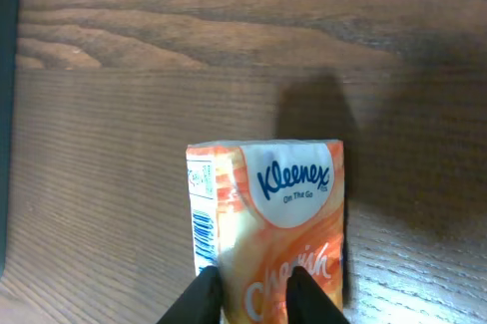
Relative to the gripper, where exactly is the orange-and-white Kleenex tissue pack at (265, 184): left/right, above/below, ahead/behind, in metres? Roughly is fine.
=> right: 0.01, then up: 0.03, then forward: 0.00
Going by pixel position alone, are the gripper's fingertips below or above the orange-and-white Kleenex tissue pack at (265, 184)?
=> below
